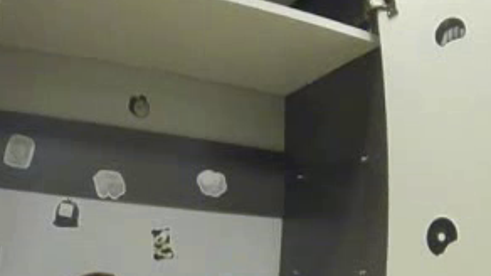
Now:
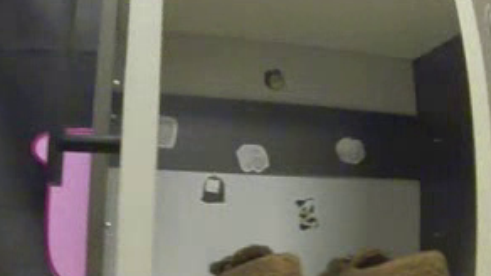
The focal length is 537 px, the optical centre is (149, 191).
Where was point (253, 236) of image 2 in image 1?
[100, 263]
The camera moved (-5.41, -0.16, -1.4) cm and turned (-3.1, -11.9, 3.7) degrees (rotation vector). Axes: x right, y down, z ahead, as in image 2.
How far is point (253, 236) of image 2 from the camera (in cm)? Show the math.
In image 1: (100, 263)
Lens distortion: too large to triangulate
Depth by eye ≈ 74.3 cm
